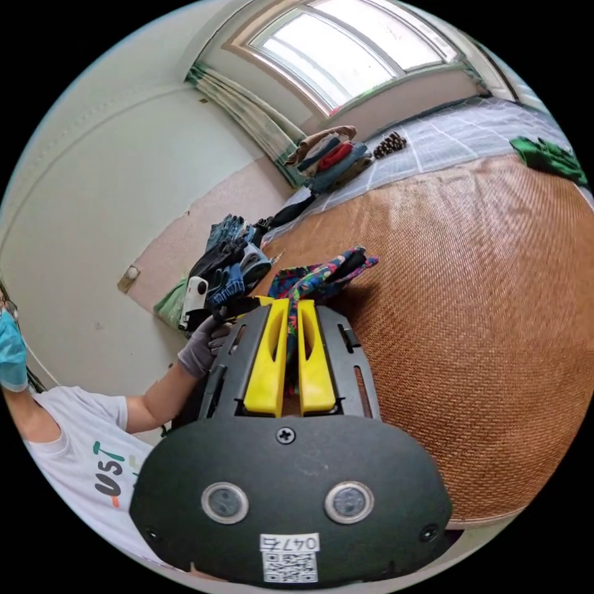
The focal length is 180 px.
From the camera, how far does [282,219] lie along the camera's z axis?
1.00 m

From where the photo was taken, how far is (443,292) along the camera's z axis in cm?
17.8

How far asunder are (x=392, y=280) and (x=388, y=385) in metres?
0.16

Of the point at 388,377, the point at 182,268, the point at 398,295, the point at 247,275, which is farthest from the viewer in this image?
the point at 182,268

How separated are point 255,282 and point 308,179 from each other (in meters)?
0.65

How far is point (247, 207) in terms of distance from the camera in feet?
4.89

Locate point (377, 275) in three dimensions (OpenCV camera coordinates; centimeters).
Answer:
(13.6, -3.6, 27.8)

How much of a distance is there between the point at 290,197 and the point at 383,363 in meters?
1.86

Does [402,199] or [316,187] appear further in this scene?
[316,187]

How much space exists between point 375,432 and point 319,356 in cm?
4.1

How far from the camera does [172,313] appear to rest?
3.097 feet

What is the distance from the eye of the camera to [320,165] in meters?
0.69

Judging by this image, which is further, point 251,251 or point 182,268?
point 182,268

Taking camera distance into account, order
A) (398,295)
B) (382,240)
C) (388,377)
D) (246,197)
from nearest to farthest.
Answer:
(388,377) → (398,295) → (382,240) → (246,197)

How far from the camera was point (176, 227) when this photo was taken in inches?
44.02

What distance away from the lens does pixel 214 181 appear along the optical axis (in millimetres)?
1297

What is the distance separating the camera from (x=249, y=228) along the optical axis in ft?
3.08

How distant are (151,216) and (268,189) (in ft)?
3.78

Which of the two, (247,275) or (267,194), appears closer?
(247,275)

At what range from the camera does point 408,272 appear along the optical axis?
0.24 metres

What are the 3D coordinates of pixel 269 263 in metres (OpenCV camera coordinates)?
(-0.103, -0.126, 0.650)

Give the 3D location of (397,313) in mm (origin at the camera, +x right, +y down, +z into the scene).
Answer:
(133, 22, 211)

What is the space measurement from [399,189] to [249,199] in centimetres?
147.0
